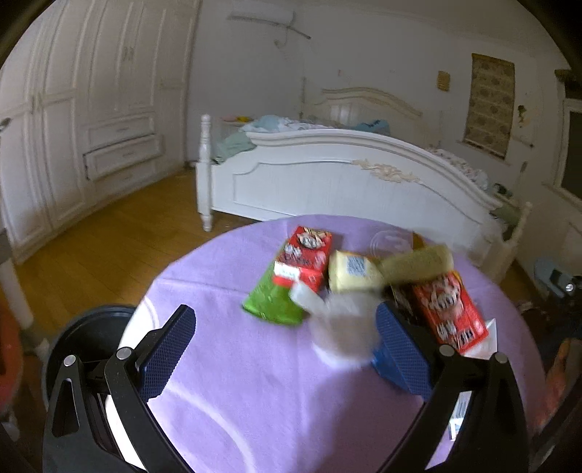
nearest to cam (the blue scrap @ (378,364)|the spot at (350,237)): the blue scrap @ (378,364)
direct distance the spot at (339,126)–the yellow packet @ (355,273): 2642 mm
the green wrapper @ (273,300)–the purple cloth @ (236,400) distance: 109 mm
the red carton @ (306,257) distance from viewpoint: 241 mm
